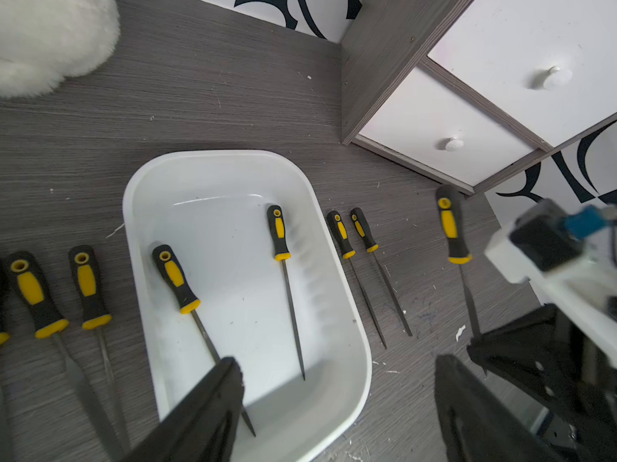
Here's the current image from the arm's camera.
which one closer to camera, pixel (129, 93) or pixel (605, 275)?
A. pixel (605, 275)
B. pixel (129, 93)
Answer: A
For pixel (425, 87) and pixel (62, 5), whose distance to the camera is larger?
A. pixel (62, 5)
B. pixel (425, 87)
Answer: B
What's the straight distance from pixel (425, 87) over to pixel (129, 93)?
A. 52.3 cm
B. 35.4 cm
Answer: B
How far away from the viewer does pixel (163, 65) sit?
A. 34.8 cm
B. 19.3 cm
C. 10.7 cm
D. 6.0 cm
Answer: A
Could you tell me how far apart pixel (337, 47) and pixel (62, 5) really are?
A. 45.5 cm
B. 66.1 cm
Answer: A
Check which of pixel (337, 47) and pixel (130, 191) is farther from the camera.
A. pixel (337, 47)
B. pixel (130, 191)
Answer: A
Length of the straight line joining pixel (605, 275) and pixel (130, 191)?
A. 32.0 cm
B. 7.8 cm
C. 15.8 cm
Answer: A
